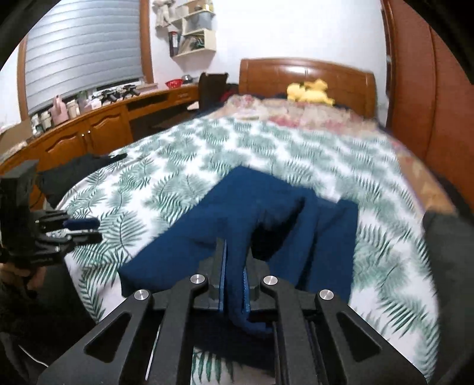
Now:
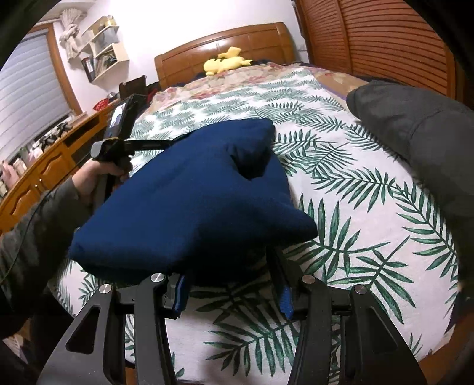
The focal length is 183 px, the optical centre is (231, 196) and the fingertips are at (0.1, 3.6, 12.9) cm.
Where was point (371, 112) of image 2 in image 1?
[441, 251]
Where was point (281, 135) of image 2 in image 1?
[363, 226]
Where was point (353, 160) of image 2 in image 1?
[408, 284]
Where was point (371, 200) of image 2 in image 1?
[405, 329]
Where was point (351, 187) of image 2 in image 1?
[399, 313]
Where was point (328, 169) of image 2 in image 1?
[390, 288]
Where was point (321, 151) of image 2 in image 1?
[389, 264]
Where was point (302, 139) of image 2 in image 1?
[379, 243]
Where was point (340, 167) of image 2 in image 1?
[398, 289]
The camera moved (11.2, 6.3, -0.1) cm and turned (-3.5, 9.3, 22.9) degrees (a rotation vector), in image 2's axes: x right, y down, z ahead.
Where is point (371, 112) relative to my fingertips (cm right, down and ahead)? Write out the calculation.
Same point in image 1: (441, 251)
Lens distortion: too large to triangulate
Depth by eye ≈ 18.8 cm
Right of the camera ≈ 20.7 cm
Down from the camera ≈ -12.5 cm
From the fingertips = (right, down, depth) - fingertips = (20.7, -12.5, 18.8) - (0.1, 3.6, 12.9) = (20.6, -16.1, 5.9) cm
Would closing now pinch that exact spot? no
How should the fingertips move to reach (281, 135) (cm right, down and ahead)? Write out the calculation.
Same point in image 1: (363, 226)
Lens distortion: too large to triangulate
Depth by eye ≈ 32.2 cm
Right of the camera ≈ 9.5 cm
Down from the camera ≈ -11.5 cm
From the fingertips = (right, down, depth) - fingertips = (9.5, -11.5, 32.2) - (0.1, 3.6, 12.9) = (9.4, -15.1, 19.3) cm
Would closing now pinch that exact spot? no
